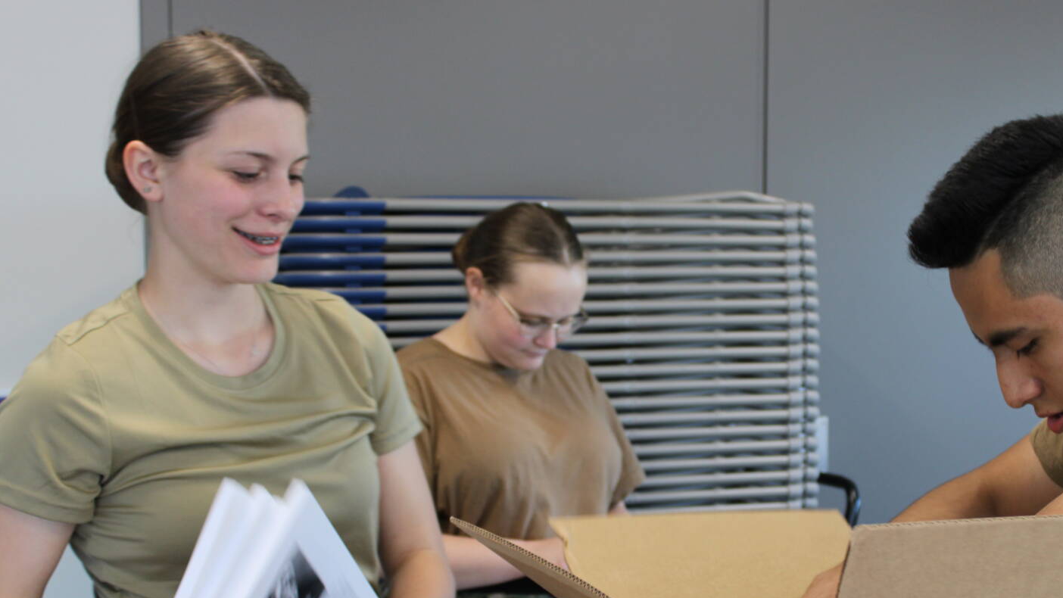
Depth of the booklet with black and white image at pixel (272, 594) from the viewer in m? Digits only. 1.7
What distance is the eyeglasses from the camera at in m? Digits only. 3.0
I need the actual distance from the woman wearing glasses at pixel (515, 442) to the booklet with black and white image at pixel (272, 594), not the on-screen one. [m] Digits only. 1.3
How far does the tan t-shirt at pixel (191, 437) lie from the point of view of this shot in m? Digits only. 1.9
